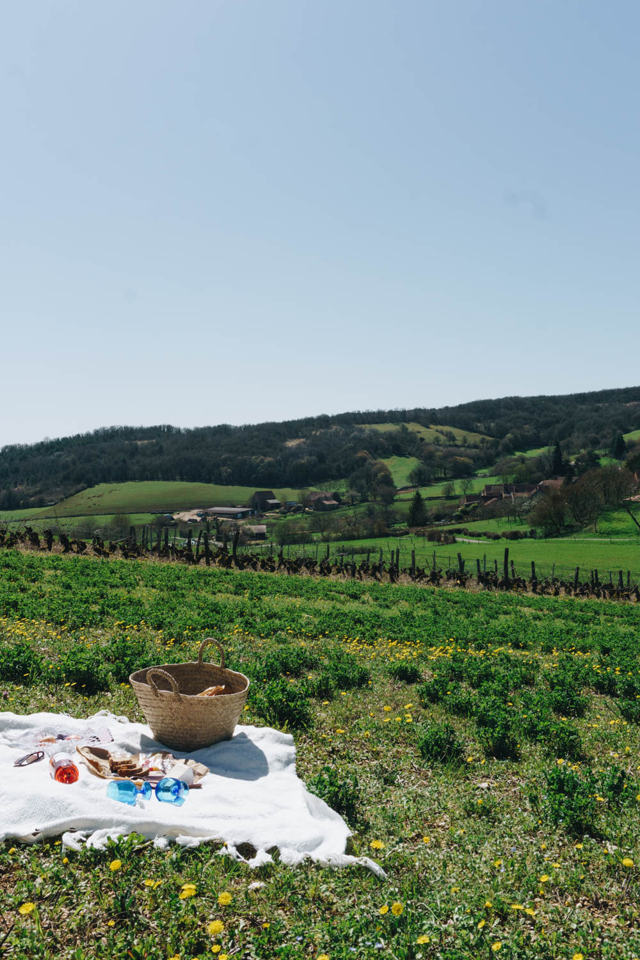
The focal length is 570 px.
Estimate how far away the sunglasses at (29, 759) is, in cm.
499.0
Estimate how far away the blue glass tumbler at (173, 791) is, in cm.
482.0
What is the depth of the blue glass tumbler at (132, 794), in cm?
466.4
